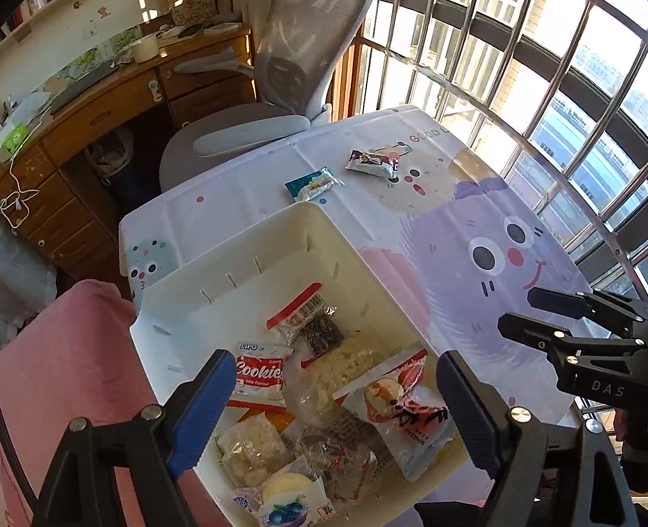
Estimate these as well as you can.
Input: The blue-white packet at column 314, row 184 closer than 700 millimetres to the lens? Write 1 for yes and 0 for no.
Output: 1
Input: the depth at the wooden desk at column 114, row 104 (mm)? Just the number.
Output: 675
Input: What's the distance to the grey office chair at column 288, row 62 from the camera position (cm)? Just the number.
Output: 67.2
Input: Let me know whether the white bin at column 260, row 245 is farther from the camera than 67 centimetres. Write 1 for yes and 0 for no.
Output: 0
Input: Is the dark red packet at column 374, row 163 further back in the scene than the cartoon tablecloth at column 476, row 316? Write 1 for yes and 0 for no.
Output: 1
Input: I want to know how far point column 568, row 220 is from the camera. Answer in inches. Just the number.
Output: 18.0
